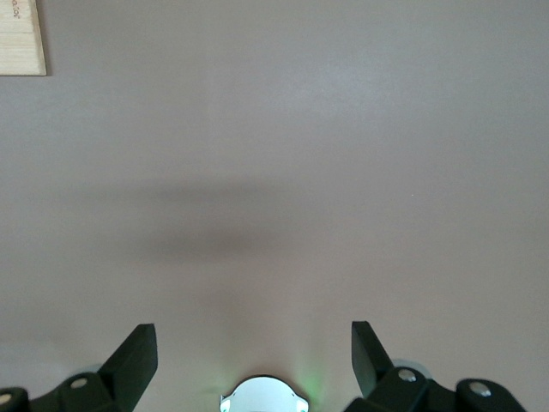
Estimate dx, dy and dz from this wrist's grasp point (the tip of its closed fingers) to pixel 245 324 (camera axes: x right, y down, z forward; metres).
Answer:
(-0.052, 0.179, 0.511)

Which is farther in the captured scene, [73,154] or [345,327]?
[345,327]

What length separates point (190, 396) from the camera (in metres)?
0.721

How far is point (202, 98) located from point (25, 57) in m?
0.304

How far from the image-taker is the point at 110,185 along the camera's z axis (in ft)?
2.008

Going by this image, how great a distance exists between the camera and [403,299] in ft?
2.140

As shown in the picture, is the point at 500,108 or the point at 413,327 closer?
the point at 500,108

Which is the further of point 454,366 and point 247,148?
point 454,366

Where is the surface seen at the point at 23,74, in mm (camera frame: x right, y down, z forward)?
(-434, -228, 564)

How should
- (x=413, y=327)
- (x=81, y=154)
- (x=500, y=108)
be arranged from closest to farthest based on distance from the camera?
1. (x=500, y=108)
2. (x=81, y=154)
3. (x=413, y=327)

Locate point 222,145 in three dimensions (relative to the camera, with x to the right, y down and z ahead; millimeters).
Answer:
(-96, -110, 589)

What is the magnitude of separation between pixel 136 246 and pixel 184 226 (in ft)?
0.343

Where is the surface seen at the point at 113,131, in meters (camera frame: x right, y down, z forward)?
(-0.290, -0.135, 0.588)

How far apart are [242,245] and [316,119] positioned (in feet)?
0.875

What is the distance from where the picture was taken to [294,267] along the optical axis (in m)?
0.642

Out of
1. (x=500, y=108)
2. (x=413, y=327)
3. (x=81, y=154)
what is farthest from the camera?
(x=413, y=327)

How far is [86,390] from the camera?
3.94 inches

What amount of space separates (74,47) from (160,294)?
1.547 feet

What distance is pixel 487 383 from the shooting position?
96 mm

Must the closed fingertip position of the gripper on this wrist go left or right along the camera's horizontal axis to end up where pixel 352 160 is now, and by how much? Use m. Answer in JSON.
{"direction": "right", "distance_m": 0.145}

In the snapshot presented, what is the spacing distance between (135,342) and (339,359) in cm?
64.4

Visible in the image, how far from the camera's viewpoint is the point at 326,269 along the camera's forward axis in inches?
25.24

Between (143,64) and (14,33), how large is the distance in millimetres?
216

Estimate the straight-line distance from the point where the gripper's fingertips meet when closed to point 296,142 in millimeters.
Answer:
458

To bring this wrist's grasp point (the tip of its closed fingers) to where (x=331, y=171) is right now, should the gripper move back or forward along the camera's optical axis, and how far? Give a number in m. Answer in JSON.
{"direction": "forward", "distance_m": 0.431}

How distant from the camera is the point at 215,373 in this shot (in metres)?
0.705

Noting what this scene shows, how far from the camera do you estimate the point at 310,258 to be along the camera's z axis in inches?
25.05
